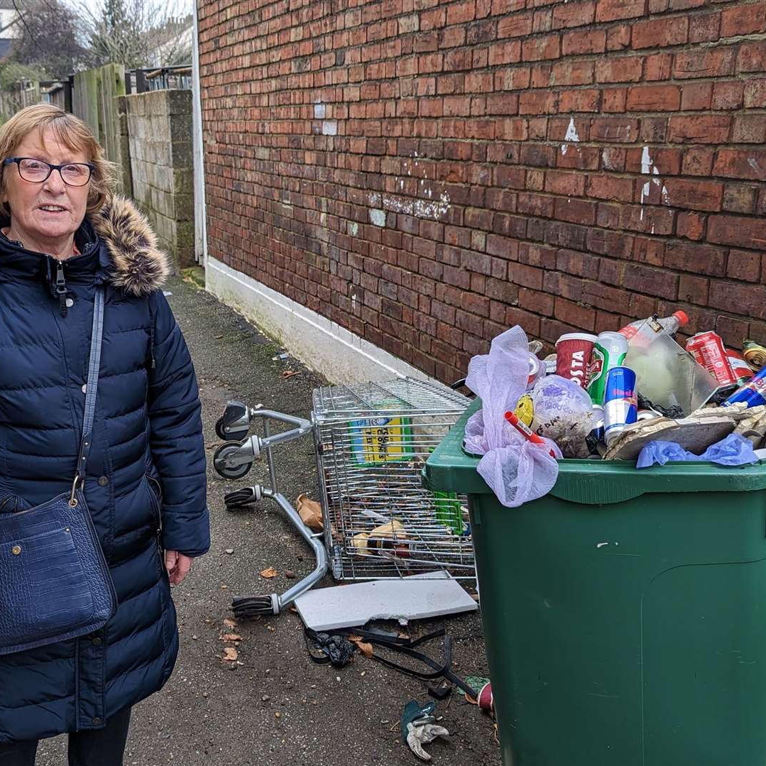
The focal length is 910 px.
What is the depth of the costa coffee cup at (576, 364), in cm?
207.6
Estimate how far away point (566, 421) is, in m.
1.894
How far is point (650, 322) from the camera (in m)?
2.230
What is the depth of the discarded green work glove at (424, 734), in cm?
286.7
